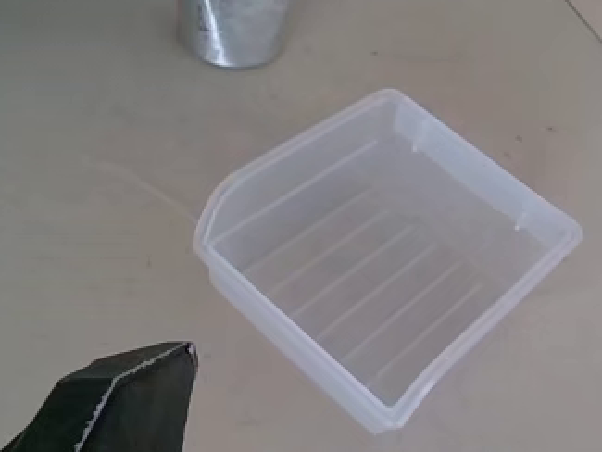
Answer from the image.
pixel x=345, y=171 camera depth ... 13 inches
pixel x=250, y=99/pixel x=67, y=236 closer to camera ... Pixel x=67, y=236
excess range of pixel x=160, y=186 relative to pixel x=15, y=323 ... 2 inches
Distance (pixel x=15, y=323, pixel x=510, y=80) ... 11 inches
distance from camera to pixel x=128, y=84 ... 14 inches
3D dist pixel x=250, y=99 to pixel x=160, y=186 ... 3 inches
